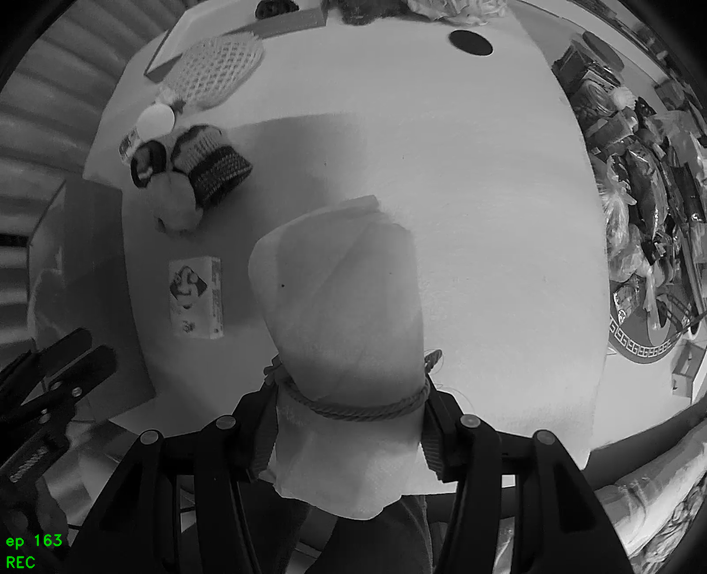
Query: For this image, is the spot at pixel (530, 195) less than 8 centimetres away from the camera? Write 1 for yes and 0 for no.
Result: 0
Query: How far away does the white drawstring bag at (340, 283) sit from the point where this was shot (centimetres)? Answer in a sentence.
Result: That's 8.2 centimetres.
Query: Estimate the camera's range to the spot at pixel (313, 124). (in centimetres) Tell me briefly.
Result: 21.2 centimetres, roughly.
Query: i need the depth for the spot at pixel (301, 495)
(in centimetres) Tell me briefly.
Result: Somewhere near 9.6 centimetres.
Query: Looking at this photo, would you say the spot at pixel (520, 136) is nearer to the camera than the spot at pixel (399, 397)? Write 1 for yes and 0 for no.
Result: 0
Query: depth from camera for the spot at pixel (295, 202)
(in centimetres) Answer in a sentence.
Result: That's 21.7 centimetres.
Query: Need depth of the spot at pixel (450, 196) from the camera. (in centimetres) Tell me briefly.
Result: About 19.8 centimetres from the camera.
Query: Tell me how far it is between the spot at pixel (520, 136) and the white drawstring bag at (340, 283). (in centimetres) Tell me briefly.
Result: Roughly 24.6 centimetres.
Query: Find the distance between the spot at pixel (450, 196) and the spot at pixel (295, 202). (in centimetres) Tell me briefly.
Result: Estimated: 12.9 centimetres.
